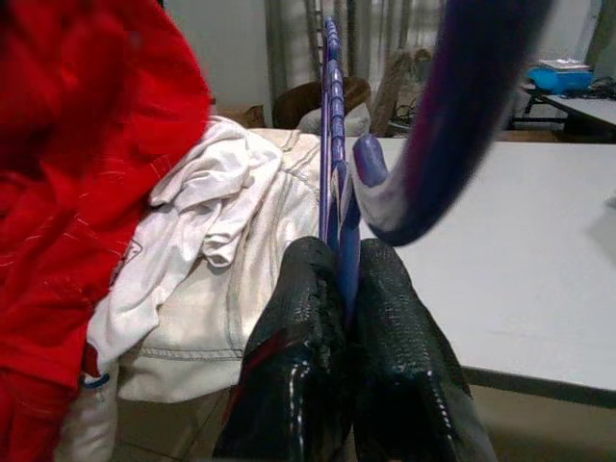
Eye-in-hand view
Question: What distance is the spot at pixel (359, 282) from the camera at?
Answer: About 74 millimeters from the camera.

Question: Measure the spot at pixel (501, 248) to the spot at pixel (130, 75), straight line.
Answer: Approximately 437 millimeters.

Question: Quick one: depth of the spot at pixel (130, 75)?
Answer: Approximately 406 millimeters.

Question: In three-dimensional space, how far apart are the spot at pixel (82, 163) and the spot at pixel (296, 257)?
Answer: 372 millimeters or so.

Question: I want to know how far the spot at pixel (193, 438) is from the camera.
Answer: Around 964 millimeters.

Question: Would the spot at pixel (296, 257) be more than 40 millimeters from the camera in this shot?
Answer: Yep

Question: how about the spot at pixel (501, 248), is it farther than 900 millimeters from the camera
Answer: Nope

